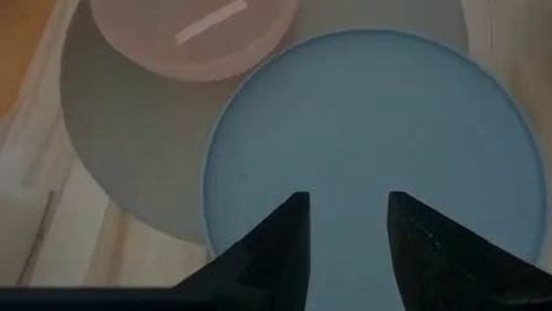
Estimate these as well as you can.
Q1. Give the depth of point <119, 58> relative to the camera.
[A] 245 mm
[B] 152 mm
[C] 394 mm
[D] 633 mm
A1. [C] 394 mm

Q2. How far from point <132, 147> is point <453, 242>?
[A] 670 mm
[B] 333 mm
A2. [B] 333 mm

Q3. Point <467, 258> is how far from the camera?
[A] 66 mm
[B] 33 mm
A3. [A] 66 mm

